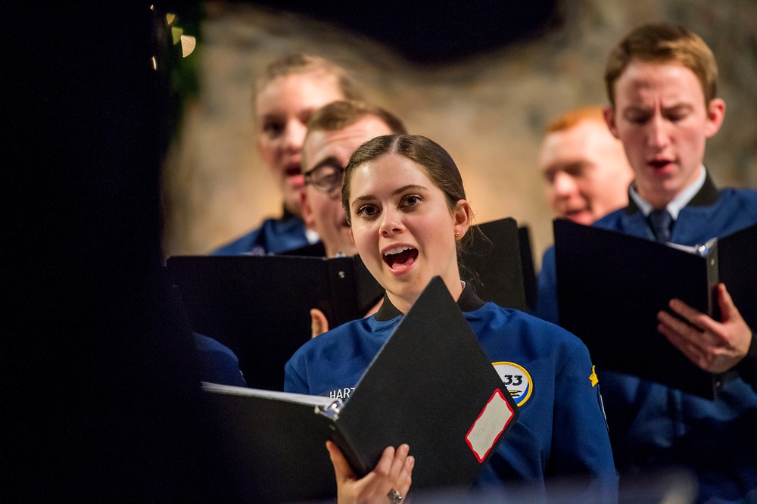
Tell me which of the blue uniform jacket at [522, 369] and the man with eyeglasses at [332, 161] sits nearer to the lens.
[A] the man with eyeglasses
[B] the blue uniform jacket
B
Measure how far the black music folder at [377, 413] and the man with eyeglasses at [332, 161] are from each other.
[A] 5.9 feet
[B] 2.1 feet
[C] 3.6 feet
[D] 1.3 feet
B
